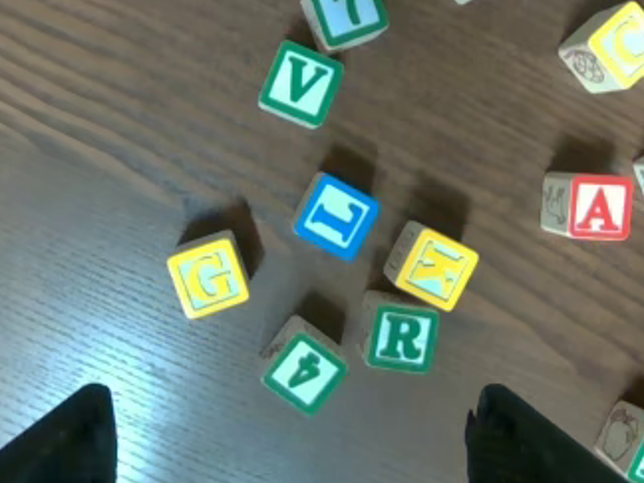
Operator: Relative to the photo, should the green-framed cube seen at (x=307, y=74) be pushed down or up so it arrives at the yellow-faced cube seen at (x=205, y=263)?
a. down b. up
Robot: a. down
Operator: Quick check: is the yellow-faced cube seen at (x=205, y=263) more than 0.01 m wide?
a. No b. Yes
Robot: b. Yes
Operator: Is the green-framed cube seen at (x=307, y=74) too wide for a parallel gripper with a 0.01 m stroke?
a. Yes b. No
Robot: a. Yes
